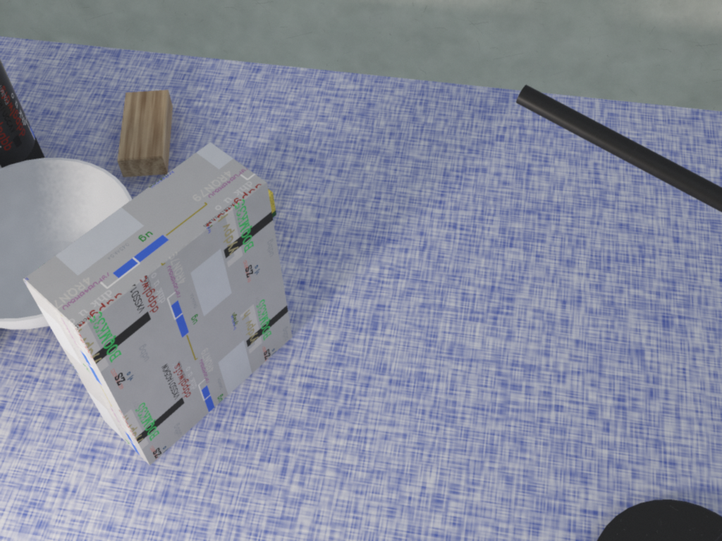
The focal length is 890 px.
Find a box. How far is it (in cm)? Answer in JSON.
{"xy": [170, 299], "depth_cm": 61.8}
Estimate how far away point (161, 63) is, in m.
1.02
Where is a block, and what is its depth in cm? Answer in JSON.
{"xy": [145, 134], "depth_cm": 91.5}
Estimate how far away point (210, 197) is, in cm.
62.0
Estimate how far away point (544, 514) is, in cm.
69.8
